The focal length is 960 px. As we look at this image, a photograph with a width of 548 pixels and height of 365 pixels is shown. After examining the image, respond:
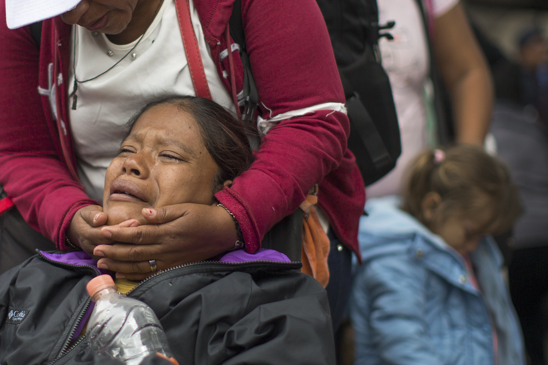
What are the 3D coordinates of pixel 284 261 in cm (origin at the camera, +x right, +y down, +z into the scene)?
(2, 17, 205)

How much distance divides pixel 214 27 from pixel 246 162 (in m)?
0.32

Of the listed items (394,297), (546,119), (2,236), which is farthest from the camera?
(546,119)

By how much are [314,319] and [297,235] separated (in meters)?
0.32

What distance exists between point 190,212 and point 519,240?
136 inches

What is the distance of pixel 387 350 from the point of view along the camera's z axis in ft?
9.72

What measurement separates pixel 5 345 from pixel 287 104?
83 cm

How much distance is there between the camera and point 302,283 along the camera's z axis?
6.69ft

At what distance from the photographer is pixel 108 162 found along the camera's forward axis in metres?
2.39

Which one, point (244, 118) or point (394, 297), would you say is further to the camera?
point (394, 297)

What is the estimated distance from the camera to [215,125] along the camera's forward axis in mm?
2193

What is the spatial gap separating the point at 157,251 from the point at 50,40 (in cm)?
65

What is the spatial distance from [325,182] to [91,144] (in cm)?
59

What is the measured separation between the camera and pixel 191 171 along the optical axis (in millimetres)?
2130

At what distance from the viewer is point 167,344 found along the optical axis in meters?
1.93

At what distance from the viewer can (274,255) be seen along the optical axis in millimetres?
2097

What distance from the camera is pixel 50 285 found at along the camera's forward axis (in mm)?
2094

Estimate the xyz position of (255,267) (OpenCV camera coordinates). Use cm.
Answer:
(-4, 18, 203)

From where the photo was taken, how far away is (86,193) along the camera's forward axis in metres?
2.36

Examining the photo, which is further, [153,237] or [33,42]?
[33,42]

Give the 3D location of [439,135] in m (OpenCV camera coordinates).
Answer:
(0.60, -0.17, 3.62)

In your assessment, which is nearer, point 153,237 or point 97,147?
point 153,237

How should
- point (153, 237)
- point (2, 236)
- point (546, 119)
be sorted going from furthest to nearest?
point (546, 119), point (2, 236), point (153, 237)
